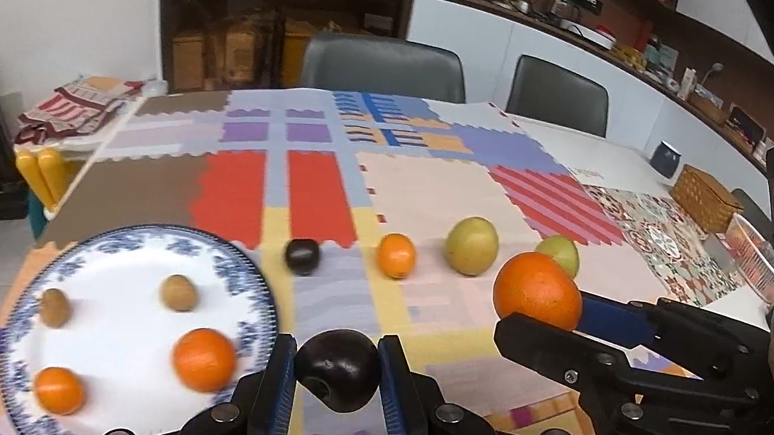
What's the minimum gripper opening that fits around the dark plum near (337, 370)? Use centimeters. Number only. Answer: 2.8
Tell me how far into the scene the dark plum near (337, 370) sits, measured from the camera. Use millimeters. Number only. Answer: 110
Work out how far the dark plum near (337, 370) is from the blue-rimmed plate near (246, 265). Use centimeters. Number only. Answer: 17.8
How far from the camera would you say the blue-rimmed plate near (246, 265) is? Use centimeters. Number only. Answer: 27.2
